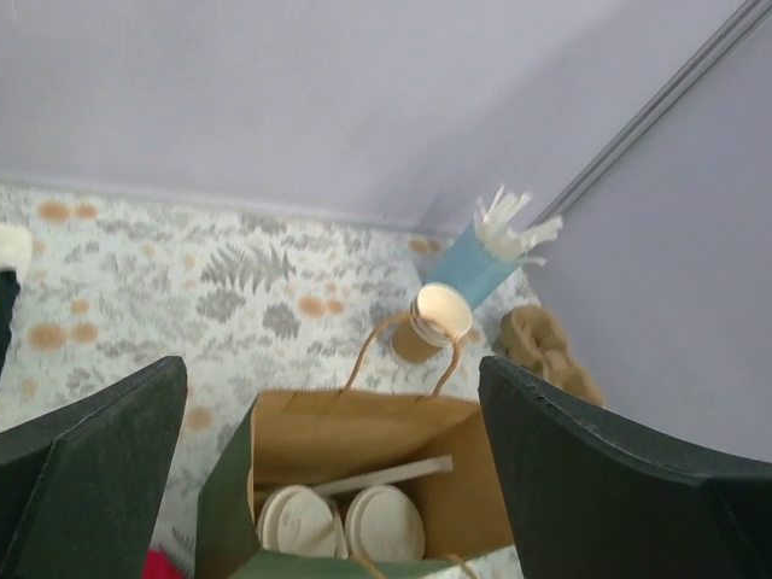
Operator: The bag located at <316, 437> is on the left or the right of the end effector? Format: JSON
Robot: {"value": "left"}
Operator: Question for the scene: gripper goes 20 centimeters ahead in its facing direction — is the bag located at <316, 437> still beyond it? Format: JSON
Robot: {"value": false}
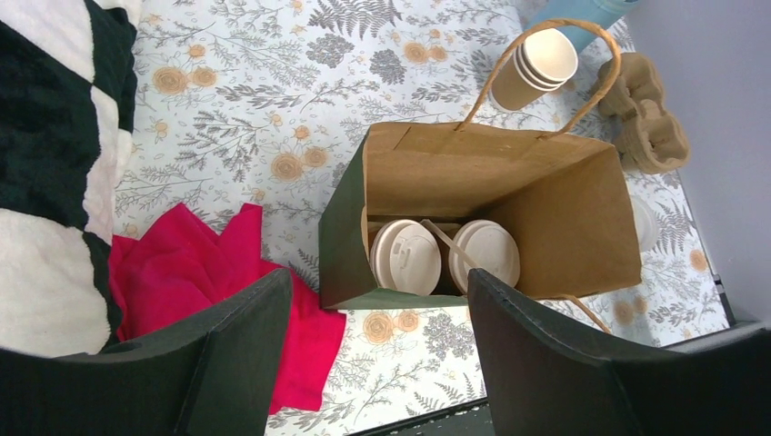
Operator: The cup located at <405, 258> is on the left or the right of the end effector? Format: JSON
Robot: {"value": "right"}
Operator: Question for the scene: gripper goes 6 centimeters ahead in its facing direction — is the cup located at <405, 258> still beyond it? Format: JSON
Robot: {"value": true}
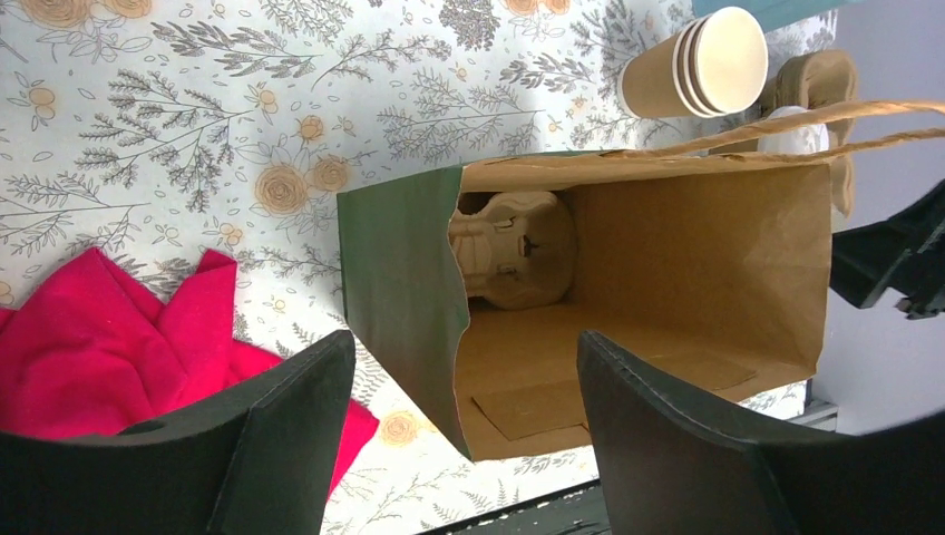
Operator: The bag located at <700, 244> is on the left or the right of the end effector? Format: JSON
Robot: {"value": "right"}
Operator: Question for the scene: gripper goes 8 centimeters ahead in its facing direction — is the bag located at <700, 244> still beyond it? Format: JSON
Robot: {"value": true}
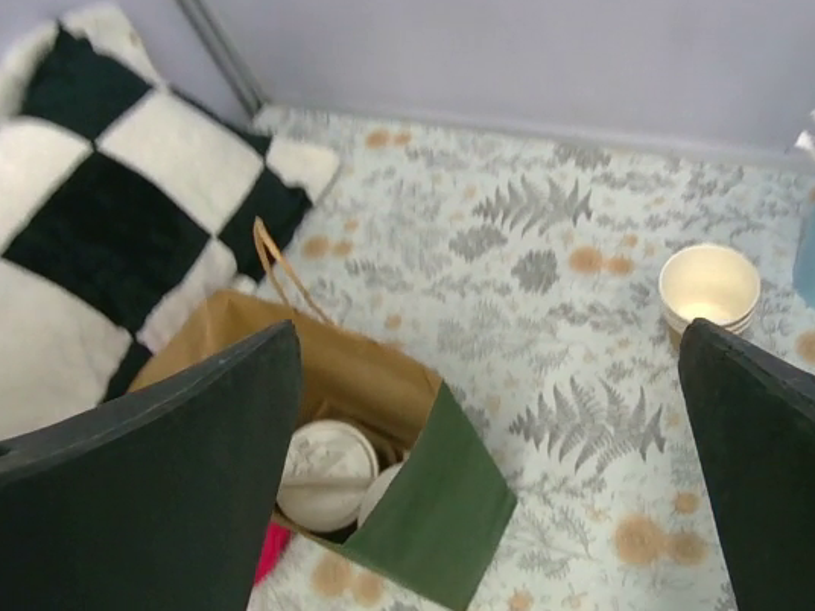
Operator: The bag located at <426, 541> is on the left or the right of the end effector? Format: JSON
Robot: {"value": "left"}
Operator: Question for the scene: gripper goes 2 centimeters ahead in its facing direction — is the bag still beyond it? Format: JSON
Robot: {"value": true}
